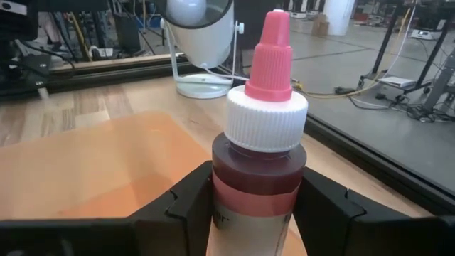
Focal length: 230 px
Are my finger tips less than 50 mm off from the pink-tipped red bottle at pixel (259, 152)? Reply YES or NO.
YES
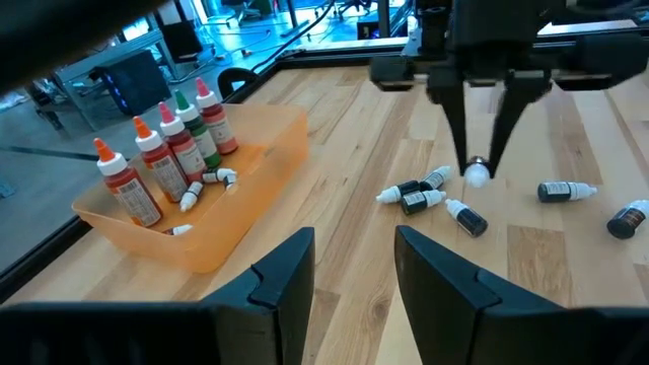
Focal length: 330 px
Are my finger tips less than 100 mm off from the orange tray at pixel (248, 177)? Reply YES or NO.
NO
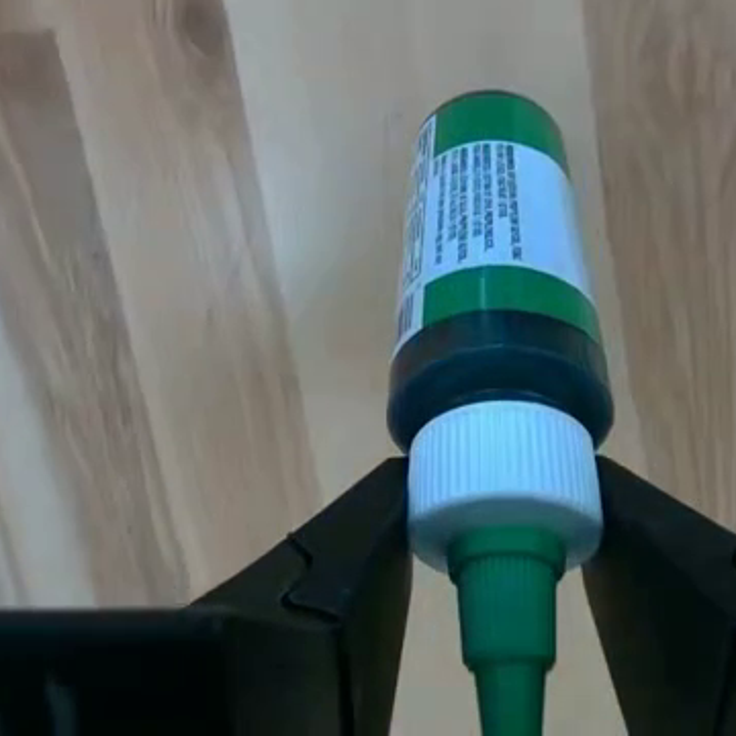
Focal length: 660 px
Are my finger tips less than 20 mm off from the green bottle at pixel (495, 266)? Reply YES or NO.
NO
